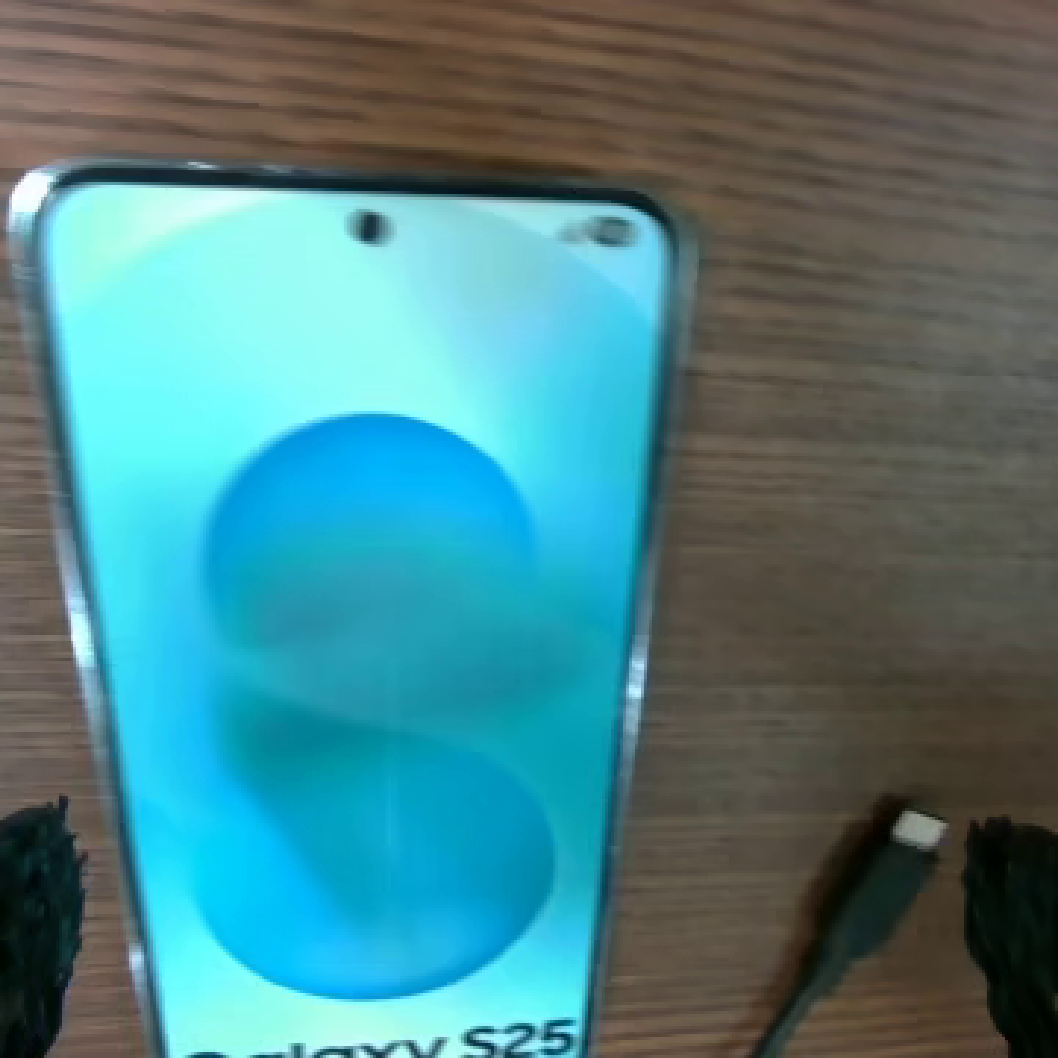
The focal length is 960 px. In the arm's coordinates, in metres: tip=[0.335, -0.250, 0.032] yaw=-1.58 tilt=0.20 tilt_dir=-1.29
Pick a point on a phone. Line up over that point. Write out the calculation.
Phone: at (354, 354)
Spot straight below the gripper: (484, 685)
Offset right in the picture ~ -0.014 m
Offset up in the picture ~ 0.045 m
Picture right, in the arm's axes = (cos(yaw), sin(yaw)) = (cos(-1.58), sin(-1.58)) = (-0.009, -1.000)
Picture up, in the arm's axes = (-sin(yaw), cos(yaw)) = (1.000, -0.009)
Move = offset right * picture right + offset up * picture up = -0.014 * (-0.009, -1.000) + 0.045 * (1.000, -0.009) = (0.045, 0.014) m
Goal = tip + move = (0.335, -0.250) + (0.045, 0.014) = (0.380, -0.236) m
Distance to move = sqrt(0.045**2 + 0.014**2) = 0.047 m
Already lined up (within 0.02 m)? 0.047 >= 0.02, so no
